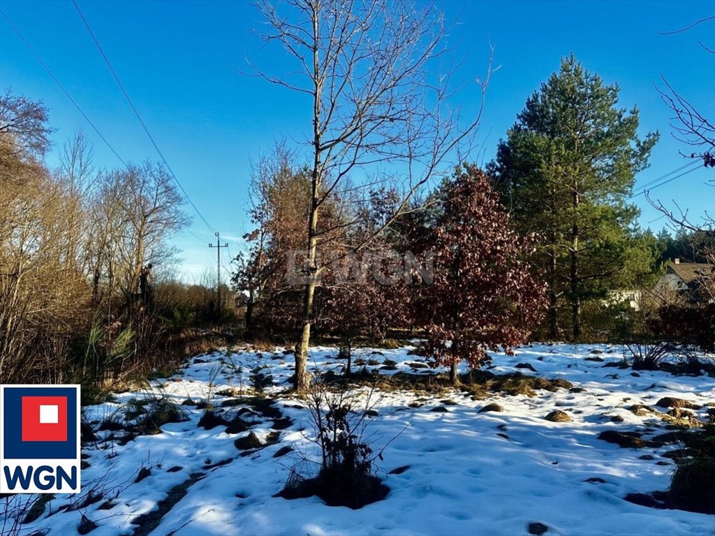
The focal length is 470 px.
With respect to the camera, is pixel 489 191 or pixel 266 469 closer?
pixel 266 469

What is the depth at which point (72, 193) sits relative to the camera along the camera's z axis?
57.0 feet

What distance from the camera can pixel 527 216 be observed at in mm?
17764

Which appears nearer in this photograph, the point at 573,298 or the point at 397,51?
the point at 397,51

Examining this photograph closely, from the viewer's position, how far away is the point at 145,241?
2552 centimetres

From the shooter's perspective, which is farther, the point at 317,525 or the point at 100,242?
the point at 100,242

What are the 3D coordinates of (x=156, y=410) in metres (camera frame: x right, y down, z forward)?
(-2.52, 1.79, 5.92)

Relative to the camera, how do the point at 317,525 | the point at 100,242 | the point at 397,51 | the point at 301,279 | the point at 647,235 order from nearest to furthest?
the point at 317,525 → the point at 397,51 → the point at 301,279 → the point at 647,235 → the point at 100,242

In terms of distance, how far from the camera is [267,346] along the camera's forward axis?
13308 mm

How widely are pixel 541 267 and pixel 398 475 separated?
596 inches

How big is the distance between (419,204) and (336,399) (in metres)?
3.62

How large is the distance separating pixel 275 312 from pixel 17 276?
9821 mm

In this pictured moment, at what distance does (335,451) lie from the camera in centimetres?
343

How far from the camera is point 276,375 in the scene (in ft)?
28.9

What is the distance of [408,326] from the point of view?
9.25m

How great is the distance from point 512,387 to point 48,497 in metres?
5.66

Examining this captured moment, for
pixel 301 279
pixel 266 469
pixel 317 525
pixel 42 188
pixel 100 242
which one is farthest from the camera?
pixel 100 242

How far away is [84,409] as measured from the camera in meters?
6.14

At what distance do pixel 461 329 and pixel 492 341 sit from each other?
18.7 inches

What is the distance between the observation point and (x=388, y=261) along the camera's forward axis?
831cm

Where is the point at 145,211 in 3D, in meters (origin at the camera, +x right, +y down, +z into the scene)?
(-11.48, -3.05, 25.59)

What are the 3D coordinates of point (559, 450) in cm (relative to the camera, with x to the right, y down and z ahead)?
(182, 164, 420)

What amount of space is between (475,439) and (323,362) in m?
5.67
